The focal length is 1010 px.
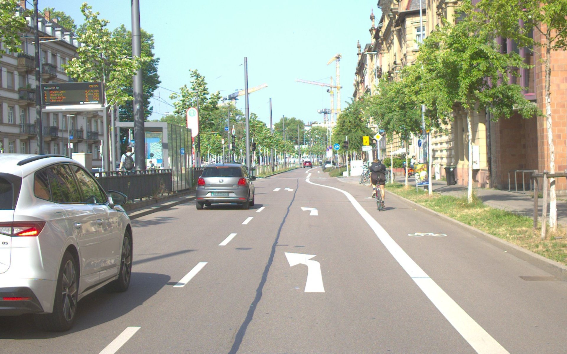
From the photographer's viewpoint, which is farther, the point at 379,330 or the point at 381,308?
the point at 381,308

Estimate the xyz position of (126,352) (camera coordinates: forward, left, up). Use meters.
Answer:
(8.27, 1.26, -1.45)

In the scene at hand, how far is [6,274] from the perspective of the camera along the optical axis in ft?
25.2

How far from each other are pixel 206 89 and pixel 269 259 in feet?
116

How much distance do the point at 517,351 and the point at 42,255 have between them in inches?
154

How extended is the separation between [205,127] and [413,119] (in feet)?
32.2

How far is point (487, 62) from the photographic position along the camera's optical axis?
91.1 feet

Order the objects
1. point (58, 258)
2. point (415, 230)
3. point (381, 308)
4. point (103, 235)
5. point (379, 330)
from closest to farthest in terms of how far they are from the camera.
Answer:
point (58, 258) < point (379, 330) < point (103, 235) < point (381, 308) < point (415, 230)

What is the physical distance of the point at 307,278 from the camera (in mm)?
13479

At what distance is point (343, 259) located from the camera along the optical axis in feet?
51.9

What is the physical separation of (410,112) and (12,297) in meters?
40.4

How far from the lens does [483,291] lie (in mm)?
12093

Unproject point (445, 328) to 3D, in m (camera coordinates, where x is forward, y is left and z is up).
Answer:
(9.39, -1.52, -1.43)

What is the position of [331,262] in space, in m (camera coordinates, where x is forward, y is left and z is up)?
(15.37, -0.75, -1.35)

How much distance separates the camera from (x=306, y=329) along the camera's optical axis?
9268mm

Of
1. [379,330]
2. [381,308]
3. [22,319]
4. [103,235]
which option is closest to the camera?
[22,319]

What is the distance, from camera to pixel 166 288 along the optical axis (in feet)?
40.6

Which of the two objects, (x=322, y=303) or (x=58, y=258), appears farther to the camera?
(x=322, y=303)

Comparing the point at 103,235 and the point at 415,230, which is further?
the point at 415,230

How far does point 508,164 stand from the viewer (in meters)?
41.2

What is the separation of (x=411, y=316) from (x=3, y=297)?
4274 millimetres

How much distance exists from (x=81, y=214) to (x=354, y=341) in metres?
2.83

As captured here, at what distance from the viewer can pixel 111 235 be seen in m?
10.5
